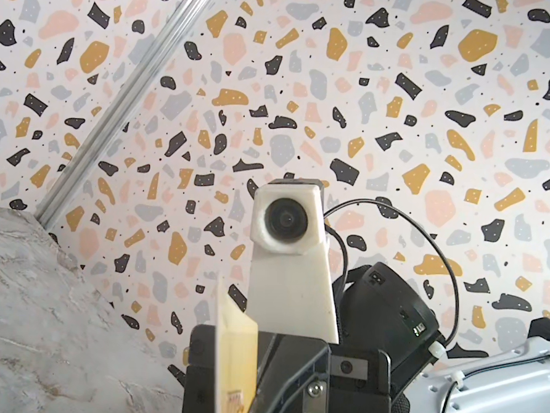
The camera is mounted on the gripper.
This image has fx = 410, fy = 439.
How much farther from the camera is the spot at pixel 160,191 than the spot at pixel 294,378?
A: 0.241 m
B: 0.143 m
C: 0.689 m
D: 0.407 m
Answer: C
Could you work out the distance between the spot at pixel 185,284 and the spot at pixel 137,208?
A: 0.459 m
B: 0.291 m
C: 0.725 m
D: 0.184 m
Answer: D
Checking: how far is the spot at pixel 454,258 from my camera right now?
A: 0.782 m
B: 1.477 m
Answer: A
